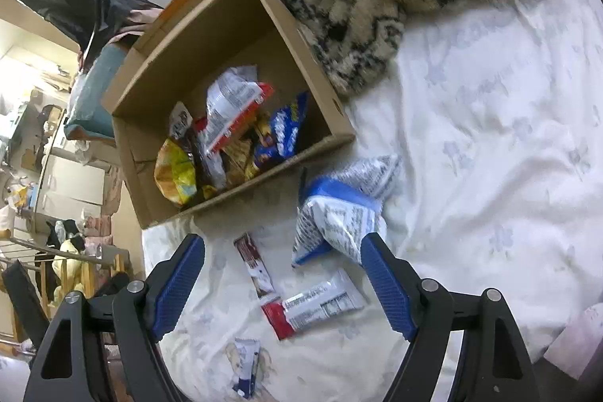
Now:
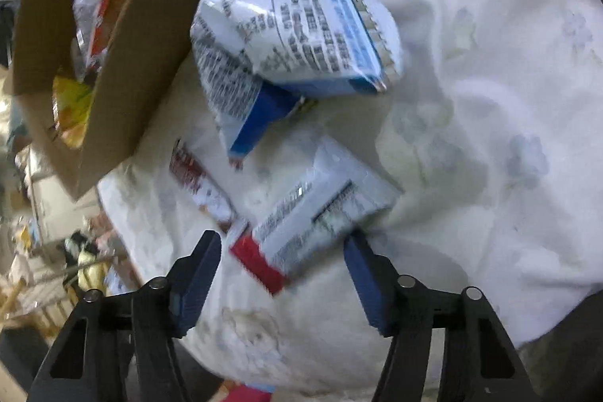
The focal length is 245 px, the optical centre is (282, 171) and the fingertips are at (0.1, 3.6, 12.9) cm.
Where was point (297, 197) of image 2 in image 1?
[317, 292]
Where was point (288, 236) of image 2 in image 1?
[304, 309]
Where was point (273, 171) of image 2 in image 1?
[306, 274]
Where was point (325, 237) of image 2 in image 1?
[324, 315]
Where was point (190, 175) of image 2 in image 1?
[251, 256]
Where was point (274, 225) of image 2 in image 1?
[298, 302]
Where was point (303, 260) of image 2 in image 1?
[308, 324]
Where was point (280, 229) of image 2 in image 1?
[300, 305]
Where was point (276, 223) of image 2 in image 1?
[299, 301]
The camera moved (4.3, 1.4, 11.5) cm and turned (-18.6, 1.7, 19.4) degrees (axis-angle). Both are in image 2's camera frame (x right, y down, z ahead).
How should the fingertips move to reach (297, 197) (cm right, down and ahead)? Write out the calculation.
In image 1: (317, 292)
Lens distortion: too large to triangulate
Estimated depth ≈ 12.0 cm
Right of the camera = (x - centre x) * depth / focal length = (297 - 282) * 12.0 / 245 = 0.7 cm
Down from the camera = (y - centre y) * depth / focal length = (197 - 171) * 12.0 / 245 = 1.3 cm
From the fingertips = (right, down, depth) - fingertips = (0.7, 1.3, 12.0) - (0.1, 3.6, 12.9) = (0.6, -2.3, -0.9) cm
Is that point where the fingertips would close? no
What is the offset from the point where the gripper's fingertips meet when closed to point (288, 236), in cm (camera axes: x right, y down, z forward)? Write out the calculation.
In image 1: (304, 309)
Lens distortion: too large to triangulate
Estimated depth ≈ 12.4 cm
Right of the camera = (x - centre x) * depth / focal length = (288 - 282) * 12.4 / 245 = 0.3 cm
Down from the camera = (y - centre y) * depth / focal length = (236 - 171) * 12.4 / 245 = 3.3 cm
From the fingertips = (right, down, depth) - fingertips = (0.3, 3.3, 12.4) - (0.1, 3.6, 12.9) = (0.2, -0.3, -0.5) cm
Is that point where the fingertips would close? yes
